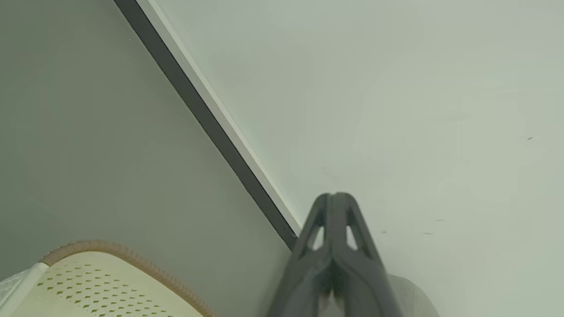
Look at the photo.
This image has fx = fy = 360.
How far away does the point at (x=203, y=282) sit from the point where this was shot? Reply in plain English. From where the picture was taken, the point at (x=203, y=282) is about 657 millimeters away.
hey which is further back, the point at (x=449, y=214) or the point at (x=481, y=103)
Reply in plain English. Between the point at (x=449, y=214) and the point at (x=481, y=103), the greater distance from the camera belongs to the point at (x=449, y=214).
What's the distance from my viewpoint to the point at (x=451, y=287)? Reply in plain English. The range from the camera to the point at (x=451, y=287) is 837 millimeters.
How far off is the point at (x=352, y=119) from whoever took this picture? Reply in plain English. The distance from the camera to the point at (x=352, y=119) is 669 millimeters.
